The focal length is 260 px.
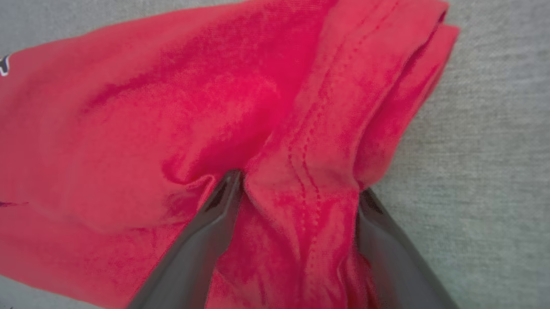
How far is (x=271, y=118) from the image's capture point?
3.93 inches

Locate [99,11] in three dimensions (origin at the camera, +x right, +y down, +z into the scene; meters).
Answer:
(-0.091, -0.074, 0.132)

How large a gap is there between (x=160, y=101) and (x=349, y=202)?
9.3 centimetres

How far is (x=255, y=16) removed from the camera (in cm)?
9.5

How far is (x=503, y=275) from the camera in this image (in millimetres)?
75

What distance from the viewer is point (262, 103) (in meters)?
0.10

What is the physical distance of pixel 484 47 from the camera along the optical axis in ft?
0.23

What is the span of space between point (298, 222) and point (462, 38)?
79mm

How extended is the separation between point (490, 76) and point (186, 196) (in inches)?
4.63

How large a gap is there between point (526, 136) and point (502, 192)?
17 mm

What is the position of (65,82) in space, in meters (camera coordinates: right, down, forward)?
(-0.113, -0.039, 0.139)

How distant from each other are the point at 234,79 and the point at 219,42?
0.051ft

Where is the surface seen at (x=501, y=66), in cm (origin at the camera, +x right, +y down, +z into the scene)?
(6.5, -2.5, 7.0)

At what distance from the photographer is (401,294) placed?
0.06m

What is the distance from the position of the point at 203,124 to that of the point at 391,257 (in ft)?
0.28

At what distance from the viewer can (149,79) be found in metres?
0.12

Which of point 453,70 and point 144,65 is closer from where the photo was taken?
point 453,70

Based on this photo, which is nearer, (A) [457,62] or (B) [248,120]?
(A) [457,62]

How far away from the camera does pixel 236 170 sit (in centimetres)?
10.6

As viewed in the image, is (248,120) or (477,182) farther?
(248,120)

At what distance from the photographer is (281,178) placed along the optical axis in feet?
0.32
